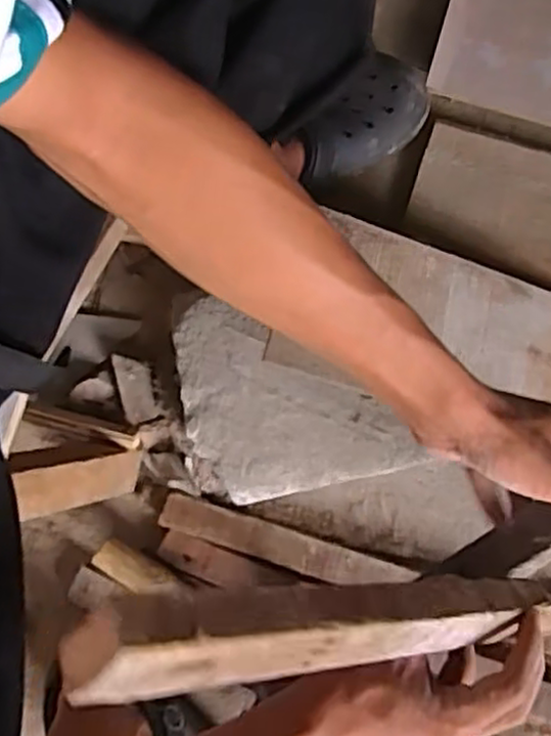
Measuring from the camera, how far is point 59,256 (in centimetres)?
44.0

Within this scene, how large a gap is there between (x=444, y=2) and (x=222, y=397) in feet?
1.594

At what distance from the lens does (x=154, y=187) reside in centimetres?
33.0

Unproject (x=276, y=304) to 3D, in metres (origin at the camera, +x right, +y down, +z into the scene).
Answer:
(0.003, -0.037, 0.372)

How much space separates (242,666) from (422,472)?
43.3 cm

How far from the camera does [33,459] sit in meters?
0.617

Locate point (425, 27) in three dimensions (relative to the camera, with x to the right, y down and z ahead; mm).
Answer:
(165, -378, 708)

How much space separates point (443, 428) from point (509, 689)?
0.478 ft

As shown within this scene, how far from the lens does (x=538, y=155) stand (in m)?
0.690

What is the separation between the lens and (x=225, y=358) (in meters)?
0.671

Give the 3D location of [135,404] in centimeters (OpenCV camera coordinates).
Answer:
(-12.6, 2.4, 72.4)

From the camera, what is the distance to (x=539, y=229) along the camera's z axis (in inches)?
27.20

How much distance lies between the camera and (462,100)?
70.3 centimetres

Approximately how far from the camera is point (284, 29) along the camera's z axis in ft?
1.298

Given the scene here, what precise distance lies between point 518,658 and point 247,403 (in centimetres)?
32.0

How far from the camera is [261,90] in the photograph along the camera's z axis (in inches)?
17.93

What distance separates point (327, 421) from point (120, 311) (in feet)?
0.821

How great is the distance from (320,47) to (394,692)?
40.7 centimetres
